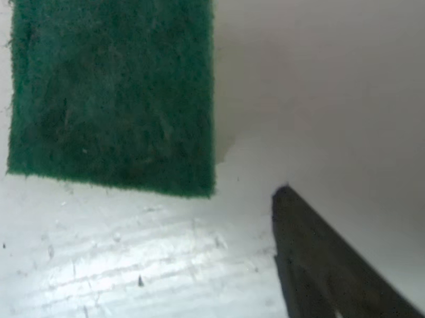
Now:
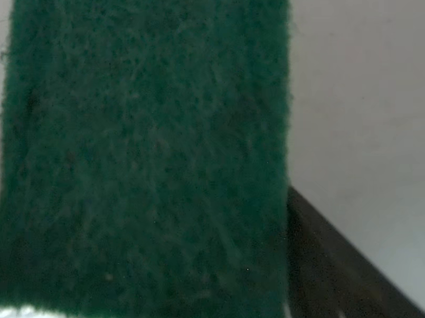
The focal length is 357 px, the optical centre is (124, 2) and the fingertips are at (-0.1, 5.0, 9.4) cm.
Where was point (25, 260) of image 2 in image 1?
[30, 141]
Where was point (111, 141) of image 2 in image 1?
[83, 56]
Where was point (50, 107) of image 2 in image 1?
[42, 34]
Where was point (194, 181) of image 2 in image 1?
[141, 81]
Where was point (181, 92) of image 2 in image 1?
[130, 18]
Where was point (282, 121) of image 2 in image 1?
[205, 34]
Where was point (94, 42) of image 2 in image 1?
out of view
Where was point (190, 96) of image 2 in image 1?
[136, 20]
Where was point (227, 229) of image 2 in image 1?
[164, 114]
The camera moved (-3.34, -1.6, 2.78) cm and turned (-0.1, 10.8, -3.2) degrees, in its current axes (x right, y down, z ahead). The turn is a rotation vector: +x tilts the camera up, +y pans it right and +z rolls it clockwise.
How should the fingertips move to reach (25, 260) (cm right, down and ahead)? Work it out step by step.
Match in image 1: (30, 141)
Lens distortion: small
With the camera's turn undone = (30, 141) rotated by (0.1, -10.8, 3.2) degrees = (-55, 143)
Shift in y = 143 - 260 = -117 px
Pixels from centre = 143 - 2 = 141 px
Depth = (focal length * move down - pixels from centre * move ahead) / shift = (357 * (-1.6) - 141 * 2.78) / (-117) = (-571.2 - 391.98) / (-117) = -963.18 / (-117) = 8.2 cm
Right of the camera: about -2.3 cm
Down from the camera: about 5.6 cm
From the fingertips = (right, down, depth) - fingertips = (-2.3, 5.6, 8.2) - (-0.1, 5.0, 9.4) = (-2.2, 0.6, -1.2) cm
Would closing now pinch that exact spot? maybe
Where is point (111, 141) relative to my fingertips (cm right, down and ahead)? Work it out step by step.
Match in image 1: (83, 56)
Lens distortion: small
With the camera's turn undone = (83, 56) rotated by (0.1, -10.8, 3.2) degrees = (9, 53)
Shift in x = 9 - 111 = -102 px
Pixels from centre = 9 - 124 = -115 px
Depth = (focal length * move right - pixels from centre * move ahead) / shift = (357 * (-3.34) - (-115) * 2.78) / (-102) = (-1192.38 - (-319.7)) / (-102) = -872.68 / (-102) = 8.6 cm
Right of the camera: about -0.3 cm
Down from the camera: about 3.1 cm
From the fingertips = (right, down, depth) - fingertips = (-0.3, 3.1, 8.6) - (-0.1, 5.0, 9.4) = (-0.2, -1.9, -0.8) cm
Would closing now pinch that exact spot? no
